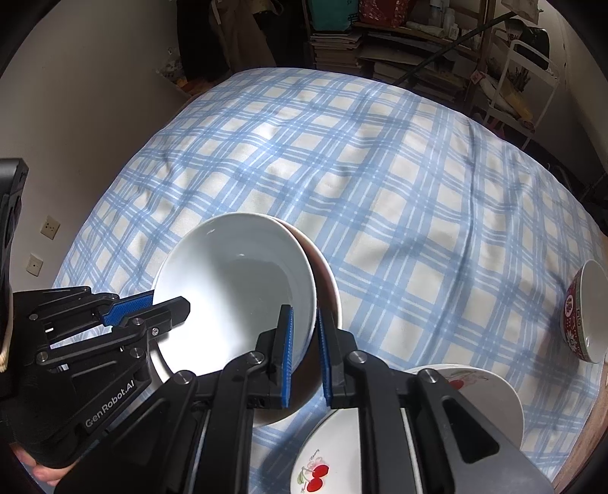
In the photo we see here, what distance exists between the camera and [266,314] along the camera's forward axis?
154mm

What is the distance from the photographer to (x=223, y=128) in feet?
0.919

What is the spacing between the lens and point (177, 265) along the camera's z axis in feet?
0.486

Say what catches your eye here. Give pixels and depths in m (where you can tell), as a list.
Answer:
- red patterned bowl [581, 311]
- plain white bowl [236, 288]: 0.164 m

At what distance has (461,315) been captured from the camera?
15.6 centimetres

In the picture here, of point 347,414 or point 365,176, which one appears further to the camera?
point 365,176

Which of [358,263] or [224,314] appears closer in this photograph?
[224,314]

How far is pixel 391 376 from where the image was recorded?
0.067m

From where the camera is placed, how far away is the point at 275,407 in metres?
0.067

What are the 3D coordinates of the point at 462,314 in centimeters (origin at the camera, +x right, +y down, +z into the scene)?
(13.1, 5.1, 15.7)

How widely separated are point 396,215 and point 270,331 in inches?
5.95

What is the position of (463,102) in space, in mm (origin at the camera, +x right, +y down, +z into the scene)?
(647, -608, 635)

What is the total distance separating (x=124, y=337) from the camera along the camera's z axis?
0.274 ft

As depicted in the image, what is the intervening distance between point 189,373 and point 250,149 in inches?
9.45

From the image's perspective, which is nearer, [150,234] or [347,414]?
[347,414]

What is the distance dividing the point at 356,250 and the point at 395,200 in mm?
62

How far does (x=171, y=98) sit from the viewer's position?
842mm

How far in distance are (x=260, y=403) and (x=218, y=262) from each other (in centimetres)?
11.6
